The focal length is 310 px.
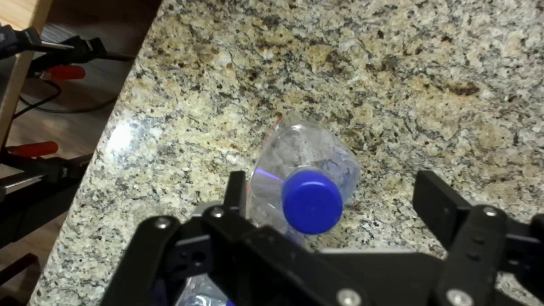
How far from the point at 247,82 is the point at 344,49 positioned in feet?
0.334

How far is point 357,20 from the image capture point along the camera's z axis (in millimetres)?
303

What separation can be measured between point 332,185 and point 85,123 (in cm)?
130.1

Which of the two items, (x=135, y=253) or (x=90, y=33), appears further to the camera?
(x=90, y=33)

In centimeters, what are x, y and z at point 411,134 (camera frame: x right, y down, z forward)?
(14.4, -2.1, 32.6)

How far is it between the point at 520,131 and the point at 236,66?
0.989ft

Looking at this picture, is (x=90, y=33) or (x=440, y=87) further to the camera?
(x=90, y=33)

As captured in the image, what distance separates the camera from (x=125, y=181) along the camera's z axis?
338 millimetres

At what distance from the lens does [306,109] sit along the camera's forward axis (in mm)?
321

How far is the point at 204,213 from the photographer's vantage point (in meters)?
0.115

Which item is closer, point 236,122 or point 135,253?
point 135,253

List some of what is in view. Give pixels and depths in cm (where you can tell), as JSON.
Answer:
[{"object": "blue cap", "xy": [313, 202], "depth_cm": 15.0}, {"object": "clear plastic bottle", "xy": [297, 148]}]

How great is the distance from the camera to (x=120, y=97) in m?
0.322

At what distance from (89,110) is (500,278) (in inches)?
51.77

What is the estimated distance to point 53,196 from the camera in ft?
2.059

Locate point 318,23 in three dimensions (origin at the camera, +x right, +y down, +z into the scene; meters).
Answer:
(0.043, -0.128, 0.304)

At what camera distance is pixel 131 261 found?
3.52 inches

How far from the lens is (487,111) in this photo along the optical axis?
0.320 metres
